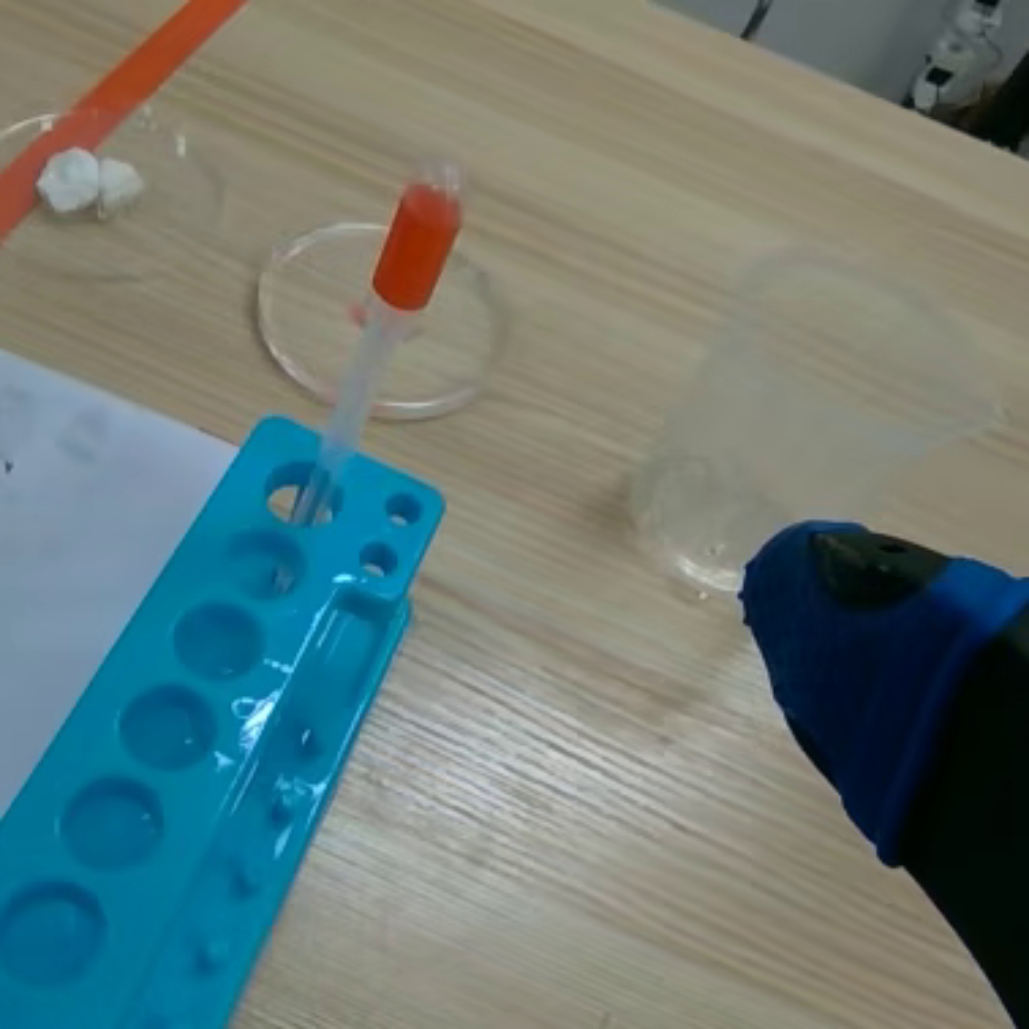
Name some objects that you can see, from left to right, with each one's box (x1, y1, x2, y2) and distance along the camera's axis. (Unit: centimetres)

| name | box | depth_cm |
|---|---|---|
| white chunk | [35, 147, 101, 215] | 37.7 |
| white chunk | [98, 158, 147, 215] | 38.5 |
| clear petri dish | [256, 223, 509, 419] | 39.2 |
| dropper with orange bulb | [291, 163, 463, 525] | 19.6 |
| clear plastic beaker | [632, 250, 999, 593] | 33.2 |

